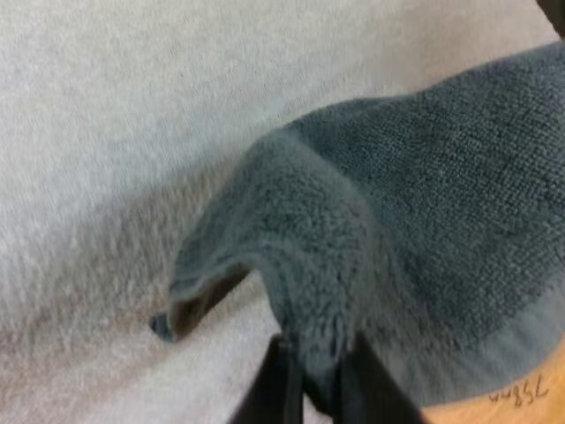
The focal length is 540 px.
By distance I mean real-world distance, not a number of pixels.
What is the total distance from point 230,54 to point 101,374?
262 mm

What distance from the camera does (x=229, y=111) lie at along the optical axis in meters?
0.428

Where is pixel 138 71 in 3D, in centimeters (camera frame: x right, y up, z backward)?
(-11.8, 11.3, -40.8)

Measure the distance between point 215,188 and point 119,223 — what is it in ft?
0.245

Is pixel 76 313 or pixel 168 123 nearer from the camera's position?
pixel 76 313

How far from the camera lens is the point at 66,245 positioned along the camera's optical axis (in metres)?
0.360

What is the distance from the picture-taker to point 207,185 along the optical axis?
1.333 feet

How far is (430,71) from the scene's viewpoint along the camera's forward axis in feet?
1.698

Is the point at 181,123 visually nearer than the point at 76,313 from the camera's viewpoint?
No

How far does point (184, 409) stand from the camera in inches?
14.34

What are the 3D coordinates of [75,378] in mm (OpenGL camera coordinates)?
(-139, -99, -344)

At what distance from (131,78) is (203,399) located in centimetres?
23.9

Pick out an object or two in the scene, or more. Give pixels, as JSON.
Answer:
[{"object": "towel", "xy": [423, 213]}]

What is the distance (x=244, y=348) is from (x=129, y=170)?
0.153 meters

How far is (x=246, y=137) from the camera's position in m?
0.428

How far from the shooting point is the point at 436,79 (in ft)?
1.701

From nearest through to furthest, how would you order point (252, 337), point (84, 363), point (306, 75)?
point (84, 363), point (252, 337), point (306, 75)

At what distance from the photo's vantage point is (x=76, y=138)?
1.242ft
